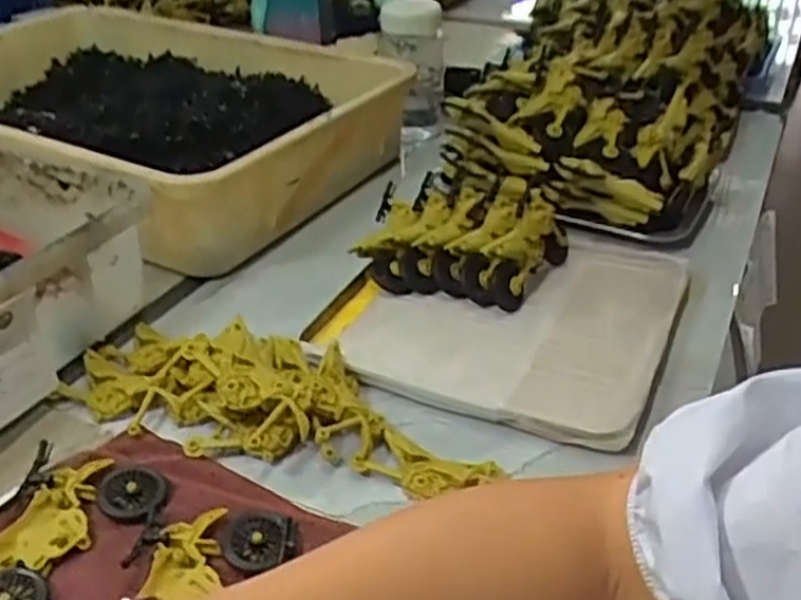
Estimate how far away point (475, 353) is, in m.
0.616
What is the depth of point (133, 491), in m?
0.459
